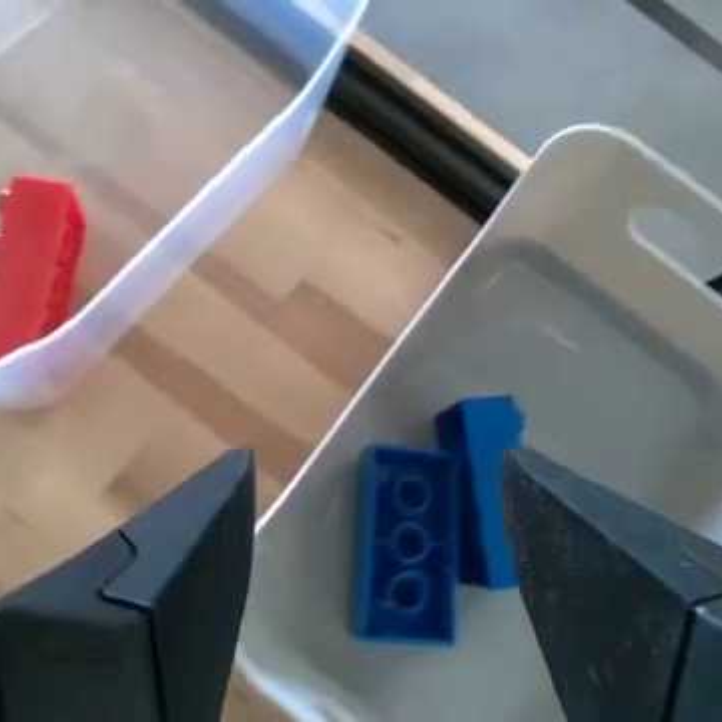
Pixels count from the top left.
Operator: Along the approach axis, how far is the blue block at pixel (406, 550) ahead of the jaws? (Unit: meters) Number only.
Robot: 0.092
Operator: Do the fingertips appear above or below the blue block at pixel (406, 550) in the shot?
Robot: above
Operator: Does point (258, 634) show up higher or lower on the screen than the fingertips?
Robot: lower
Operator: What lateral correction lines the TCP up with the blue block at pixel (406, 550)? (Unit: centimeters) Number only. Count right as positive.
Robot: 1.8
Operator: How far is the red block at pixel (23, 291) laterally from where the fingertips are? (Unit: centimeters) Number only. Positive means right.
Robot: -10.9
